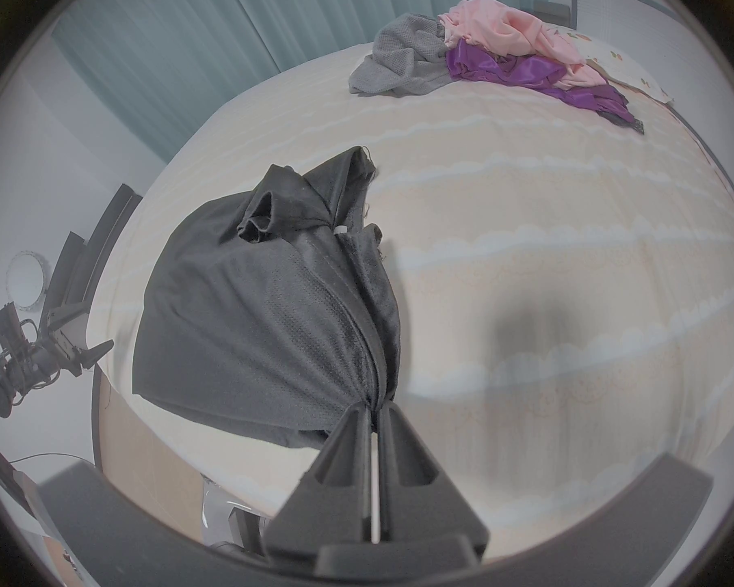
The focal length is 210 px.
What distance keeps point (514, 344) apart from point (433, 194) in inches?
4.50

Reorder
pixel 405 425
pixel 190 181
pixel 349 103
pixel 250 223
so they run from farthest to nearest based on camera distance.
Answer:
pixel 190 181 > pixel 349 103 > pixel 250 223 > pixel 405 425

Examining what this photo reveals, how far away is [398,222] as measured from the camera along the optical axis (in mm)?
142

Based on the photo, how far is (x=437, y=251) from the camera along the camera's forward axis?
12.6 centimetres

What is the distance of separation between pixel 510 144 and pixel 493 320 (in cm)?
16.6

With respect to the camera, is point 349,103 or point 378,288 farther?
point 349,103

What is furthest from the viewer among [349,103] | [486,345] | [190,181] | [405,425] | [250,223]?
[190,181]

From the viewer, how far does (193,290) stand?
0.157 metres

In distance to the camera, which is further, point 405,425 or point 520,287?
point 520,287

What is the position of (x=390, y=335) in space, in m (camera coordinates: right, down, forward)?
(0.012, 0.022, 0.108)

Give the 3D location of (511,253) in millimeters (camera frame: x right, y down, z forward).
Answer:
(88, -25, 111)

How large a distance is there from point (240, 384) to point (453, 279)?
146mm

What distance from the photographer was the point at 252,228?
0.494 feet

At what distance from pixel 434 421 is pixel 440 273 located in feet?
0.264

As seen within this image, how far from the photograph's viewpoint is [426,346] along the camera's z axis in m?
0.107

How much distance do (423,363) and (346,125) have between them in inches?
10.76

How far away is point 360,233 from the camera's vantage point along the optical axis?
0.406ft

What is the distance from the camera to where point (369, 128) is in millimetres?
202

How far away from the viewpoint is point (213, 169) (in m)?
0.307

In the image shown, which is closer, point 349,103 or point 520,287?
point 520,287

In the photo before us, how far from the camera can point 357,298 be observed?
0.354 ft

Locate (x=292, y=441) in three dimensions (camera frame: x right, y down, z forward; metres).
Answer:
(-0.042, 0.084, 0.100)

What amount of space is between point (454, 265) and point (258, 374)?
0.438 ft
